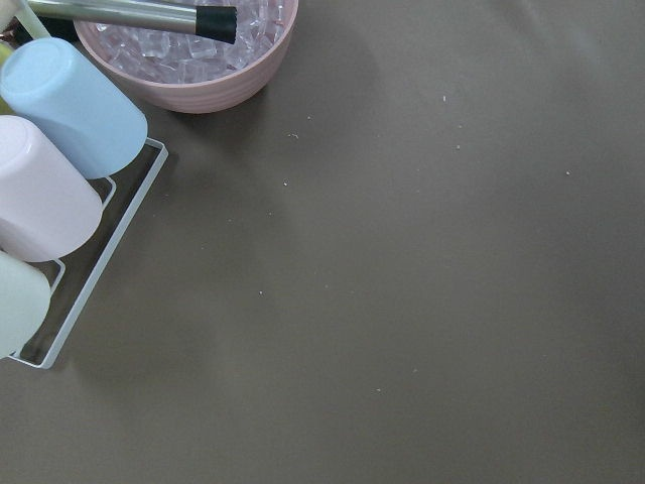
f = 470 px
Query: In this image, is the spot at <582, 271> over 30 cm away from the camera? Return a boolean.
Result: True
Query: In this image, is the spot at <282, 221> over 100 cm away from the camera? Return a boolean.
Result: False
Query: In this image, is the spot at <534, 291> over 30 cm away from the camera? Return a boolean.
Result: True
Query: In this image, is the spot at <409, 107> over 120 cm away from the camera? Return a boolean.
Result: False
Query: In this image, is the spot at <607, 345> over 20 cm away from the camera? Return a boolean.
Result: True
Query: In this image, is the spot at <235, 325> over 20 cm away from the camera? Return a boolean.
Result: True
